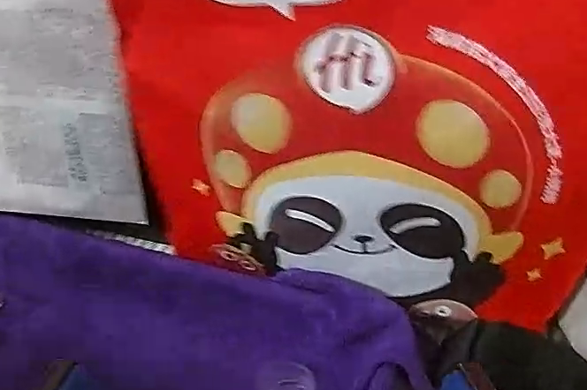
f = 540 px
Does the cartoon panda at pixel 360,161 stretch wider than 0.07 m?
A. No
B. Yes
B

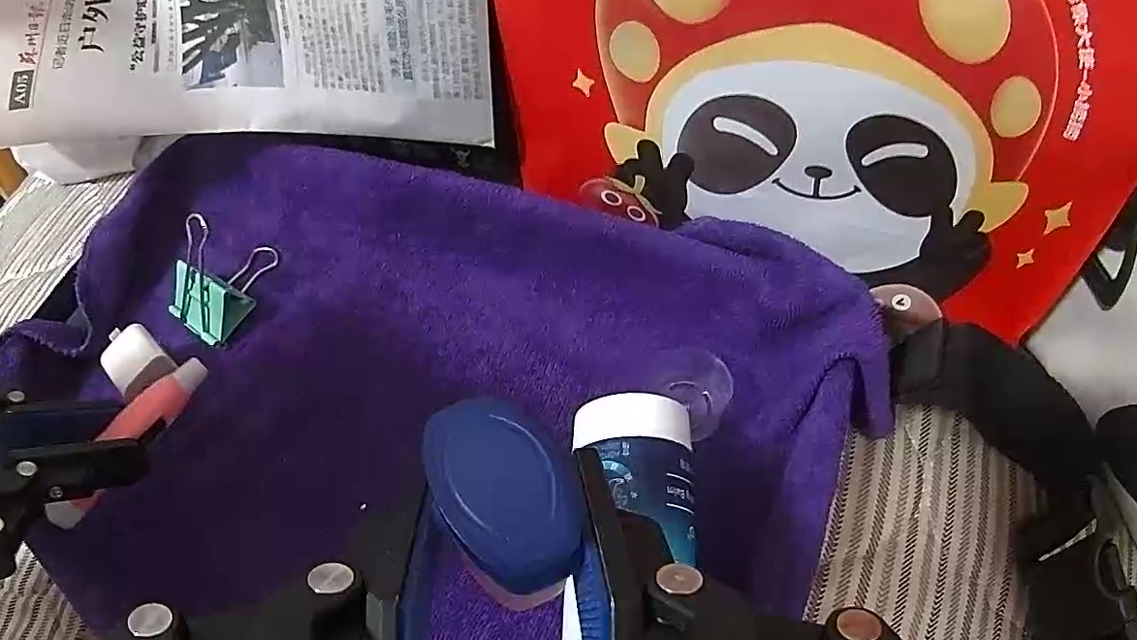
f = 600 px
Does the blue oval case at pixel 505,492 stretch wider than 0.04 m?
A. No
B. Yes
A

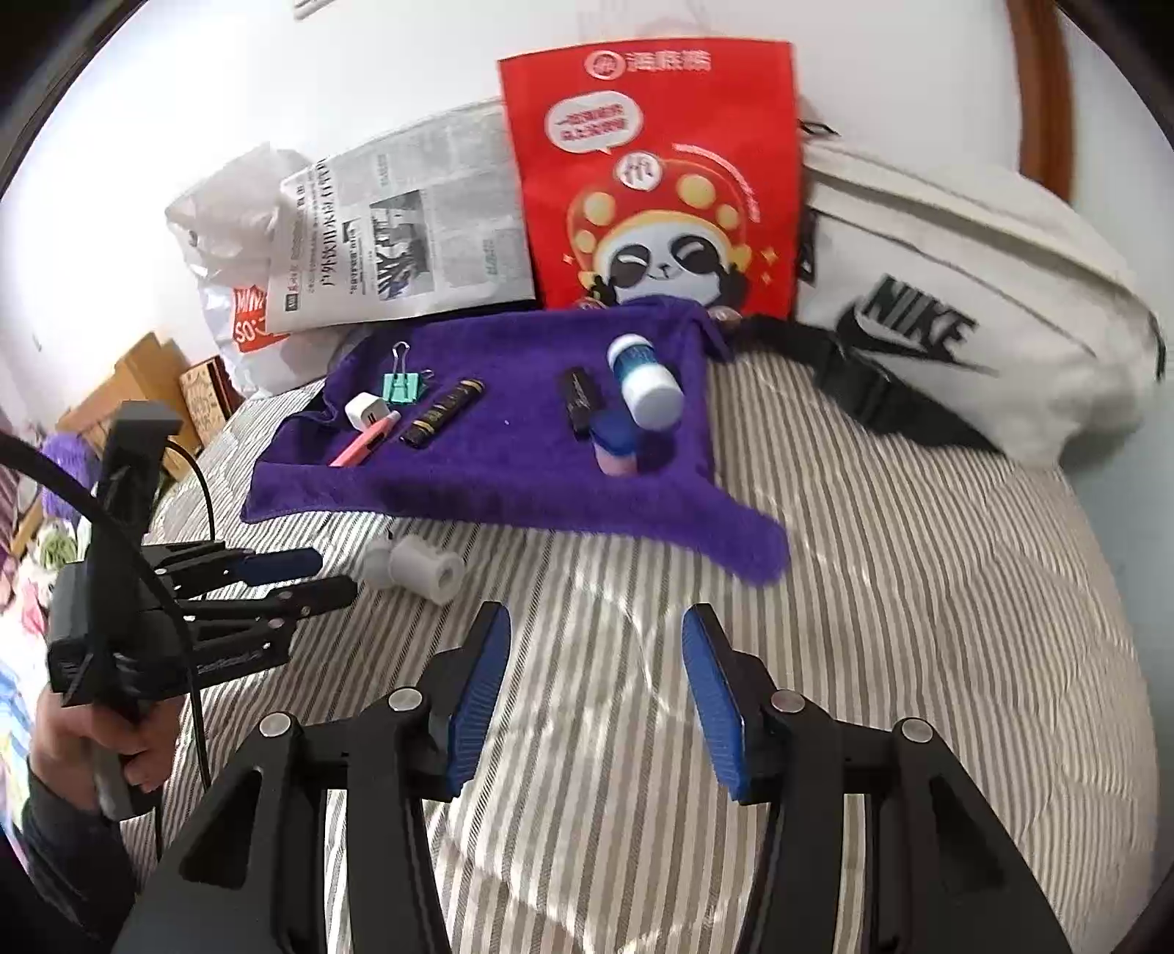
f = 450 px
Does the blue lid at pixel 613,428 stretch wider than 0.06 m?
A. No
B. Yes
A

